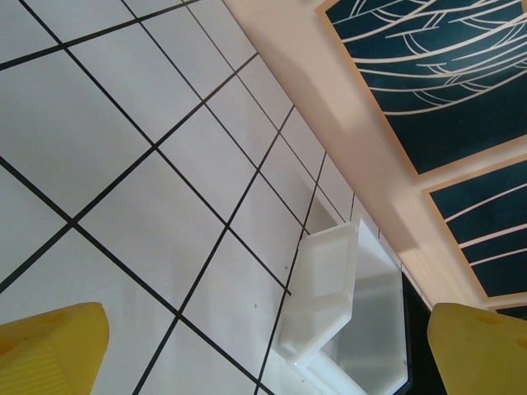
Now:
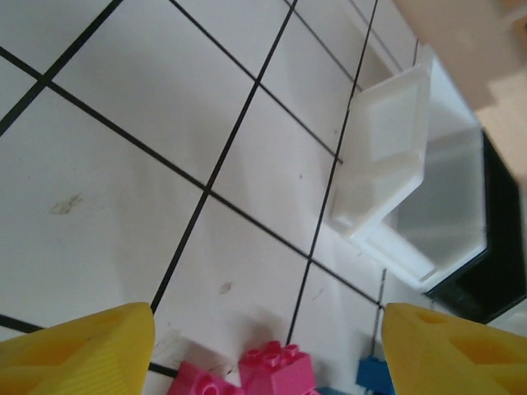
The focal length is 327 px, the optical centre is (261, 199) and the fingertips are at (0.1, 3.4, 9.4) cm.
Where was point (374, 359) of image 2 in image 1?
out of view
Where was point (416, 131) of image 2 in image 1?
[345, 276]
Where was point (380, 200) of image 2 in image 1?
[318, 332]
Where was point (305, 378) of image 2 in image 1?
out of view
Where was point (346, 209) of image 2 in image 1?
[292, 337]
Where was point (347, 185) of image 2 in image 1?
[293, 315]
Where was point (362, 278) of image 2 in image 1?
out of view
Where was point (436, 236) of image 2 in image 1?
[367, 366]
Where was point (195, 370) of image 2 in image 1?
out of view
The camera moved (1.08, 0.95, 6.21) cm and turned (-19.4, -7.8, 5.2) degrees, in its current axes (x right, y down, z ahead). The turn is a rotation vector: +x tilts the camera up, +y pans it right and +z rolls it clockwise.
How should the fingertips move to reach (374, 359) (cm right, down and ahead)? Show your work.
Same point in image 1: out of view, so can't triangulate
Depth ≈ 26.4 cm
Right of the camera ≈ 9.2 cm
Down from the camera ≈ 13.1 cm
Offset = (right, down, depth) − fingertips = (9.2, 13.1, 26.4) − (0.1, 3.4, 9.4) = (9.1, 9.7, 17.0) cm
Between the fingers? no
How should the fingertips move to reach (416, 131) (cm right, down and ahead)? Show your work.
Same point in image 1: (345, 276)
Lens distortion: small, but there's too little parallax to triangulate reliably
Depth ≈ 23.7 cm
Right of the camera = (x − centre x) × depth / focal length = (416 − 261) × 23.7 / 327 = 11.2 cm
Down from the camera = (y − centre y) × depth / focal length = (131 − 199) × 23.7 / 327 = -4.9 cm
Offset = (right, down, depth) − fingertips = (11.2, -4.9, 23.7) − (0.1, 3.4, 9.4) = (11.1, -8.3, 14.3) cm
Between the fingers? no
